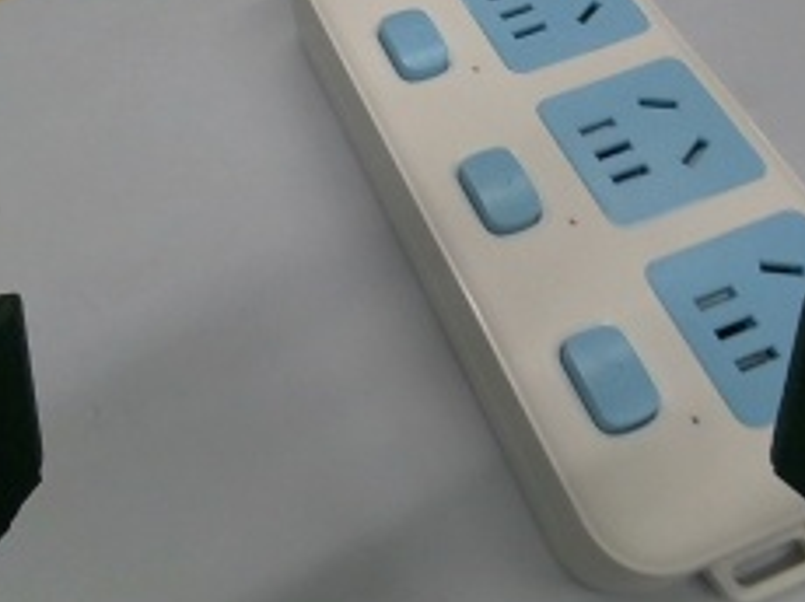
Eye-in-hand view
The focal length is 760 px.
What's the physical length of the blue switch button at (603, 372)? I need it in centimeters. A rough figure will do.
2 centimetres
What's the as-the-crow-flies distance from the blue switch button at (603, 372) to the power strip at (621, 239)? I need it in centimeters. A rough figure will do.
3 centimetres
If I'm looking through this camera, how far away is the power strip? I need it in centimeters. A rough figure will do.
14 centimetres
